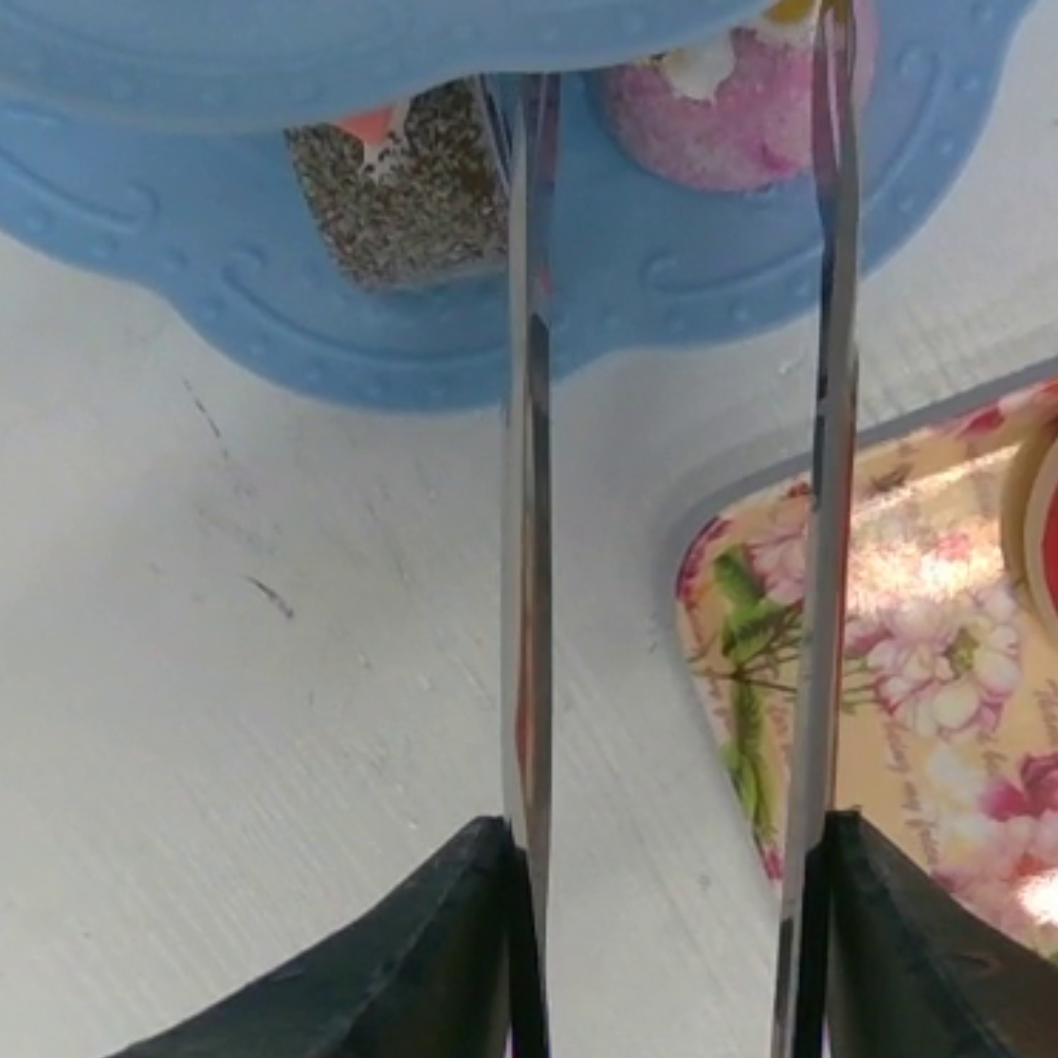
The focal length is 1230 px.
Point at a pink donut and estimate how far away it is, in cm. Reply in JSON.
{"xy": [738, 115], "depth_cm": 21.4}
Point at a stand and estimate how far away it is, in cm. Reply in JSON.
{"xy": [186, 214], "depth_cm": 24.6}
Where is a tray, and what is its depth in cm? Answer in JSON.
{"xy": [951, 684], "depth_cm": 27.0}
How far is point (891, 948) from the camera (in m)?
0.101
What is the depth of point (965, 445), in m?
0.257
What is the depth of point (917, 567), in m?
0.265
